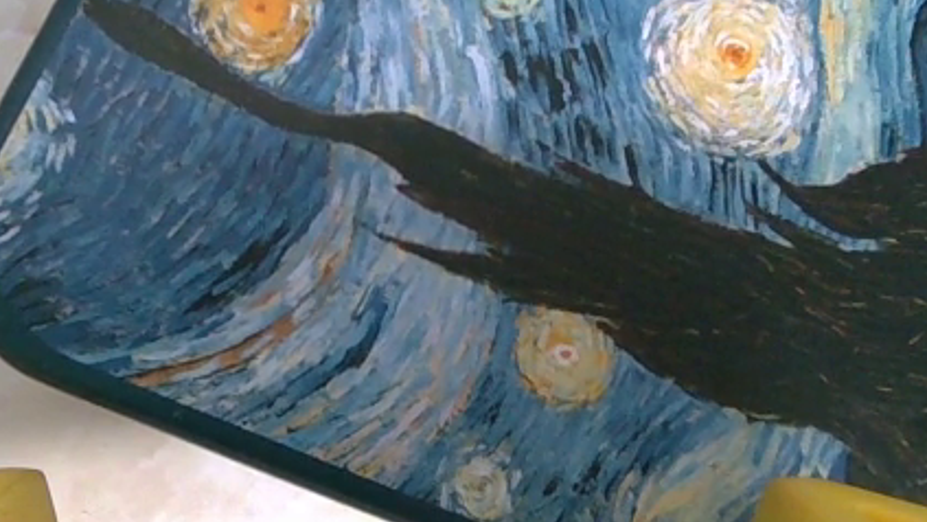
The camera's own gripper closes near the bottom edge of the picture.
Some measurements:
**How much higher or lower than the tool line is the Starry Night tin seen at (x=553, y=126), as seen by the wrist camera, in inches?**
Up: 1.5 inches

**I need to line up with the Starry Night tin. How far sideways, in inches?**
Right: 0.6 inches

**Report the distance the Starry Night tin lies ahead of the fingertips along the gripper's heading. In inches, please.**
Roughly 0.7 inches

